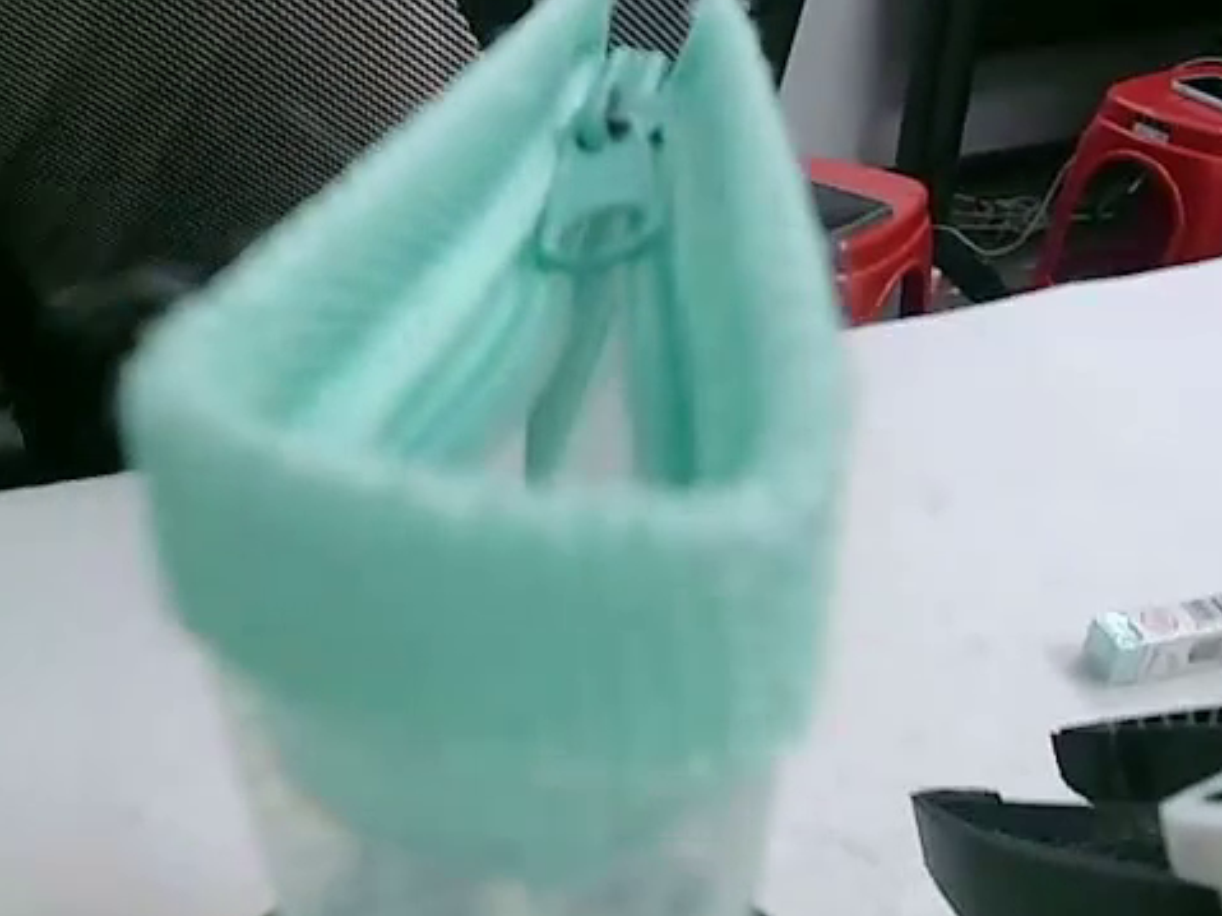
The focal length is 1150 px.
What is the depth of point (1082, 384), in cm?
46.7
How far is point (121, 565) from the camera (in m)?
0.41
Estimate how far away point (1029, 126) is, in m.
1.68
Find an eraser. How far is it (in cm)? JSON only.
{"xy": [1192, 631], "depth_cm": 33.0}
